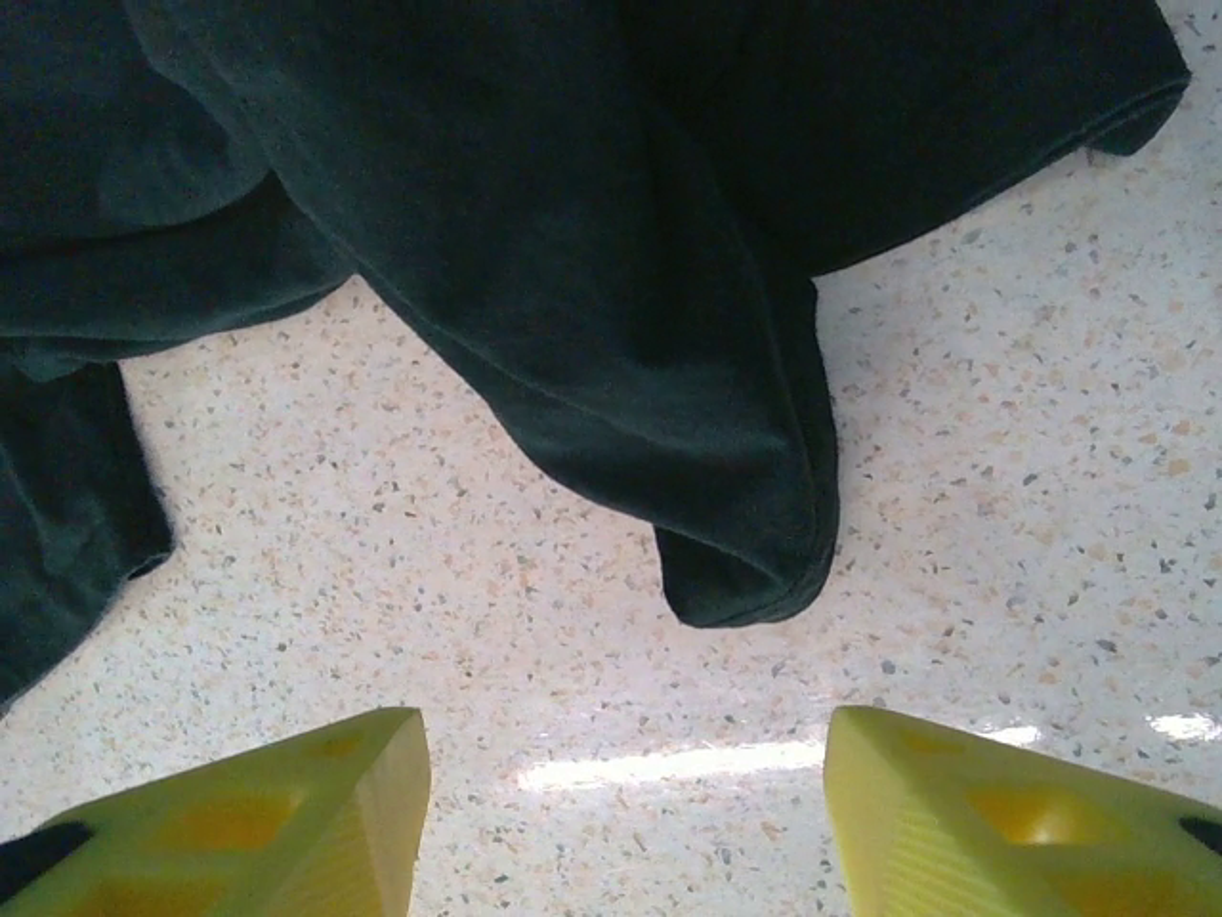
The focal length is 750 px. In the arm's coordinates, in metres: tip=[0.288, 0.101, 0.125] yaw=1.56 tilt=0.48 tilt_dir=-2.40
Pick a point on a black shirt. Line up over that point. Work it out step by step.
Black shirt: at (745, 535)
Where the gripper would land: (746, 575)
Gap right in the image ≈ 0.002 m
Gap up in the image ≈ 0.012 m
Image right, in the arm's axes = (cos(yaw), sin(yaw)) = (cos(1.56), sin(1.56)) = (0.011, 1.000)
Image up, in the arm's axes = (-sin(yaw), cos(yaw)) = (-1.000, 0.011)
Move = gap right · image right + gap up · image up = 0.002 · (0.011, 1.000) + 0.012 · (-1.000, 0.011) = (-0.012, 0.002) m
Goal = tip + move = (0.288, 0.101) + (-0.012, 0.002) = (0.276, 0.103) m
Length of the move = √((-0.012)² + 0.002²) = 0.012 m
Lined up to begin with (within 0.02 m)? 0.012 < 0.02, so yes
